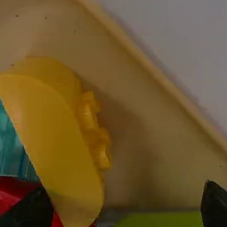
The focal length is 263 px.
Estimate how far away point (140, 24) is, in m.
0.11
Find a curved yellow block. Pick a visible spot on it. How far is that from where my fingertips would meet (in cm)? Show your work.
Where the fingertips would meet: pixel (126, 197), depth ≈ 9.5 cm
Curved yellow block: pixel (49, 134), depth ≈ 8.6 cm
Ahead = object depth − fingertip depth = 8.6 − 9.5 = -0.9 cm
Right of the fingertips ≈ -2.5 cm
Down from the fingertips ≈ -2.4 cm
Total distance = √(ahead² + right² + down²) = √((-0.9)² + (-2.5)² + (-2.4)²) = 3.6 cm
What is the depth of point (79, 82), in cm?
11.0
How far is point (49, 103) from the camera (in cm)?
8.3
